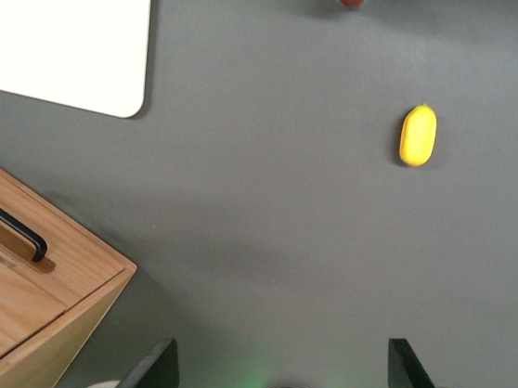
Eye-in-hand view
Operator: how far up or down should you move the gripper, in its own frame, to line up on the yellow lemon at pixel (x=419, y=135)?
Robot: 13.1 centimetres up.
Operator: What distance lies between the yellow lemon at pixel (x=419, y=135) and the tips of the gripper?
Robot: 42.3 centimetres.
